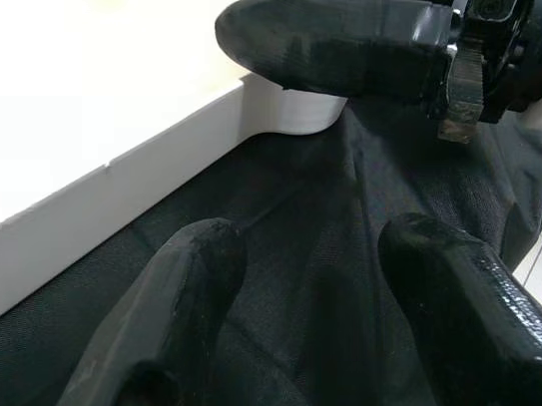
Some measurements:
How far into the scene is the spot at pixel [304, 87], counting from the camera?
11.5 centimeters
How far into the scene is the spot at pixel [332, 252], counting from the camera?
14.2 centimeters
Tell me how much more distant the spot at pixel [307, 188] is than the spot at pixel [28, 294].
4.7 centimeters
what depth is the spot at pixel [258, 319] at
12.4 centimeters
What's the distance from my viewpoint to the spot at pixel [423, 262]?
7.7 centimeters
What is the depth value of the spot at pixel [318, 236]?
14.6 centimeters
